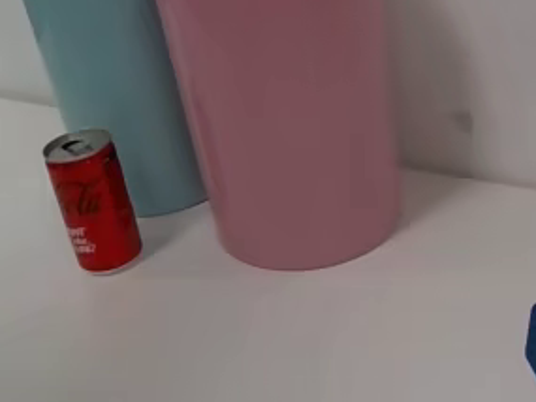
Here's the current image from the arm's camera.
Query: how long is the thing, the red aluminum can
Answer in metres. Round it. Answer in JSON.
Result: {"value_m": 0.11}
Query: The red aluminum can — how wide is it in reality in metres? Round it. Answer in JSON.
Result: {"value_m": 0.05}
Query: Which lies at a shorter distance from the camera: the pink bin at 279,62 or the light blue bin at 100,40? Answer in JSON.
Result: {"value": "pink bin"}
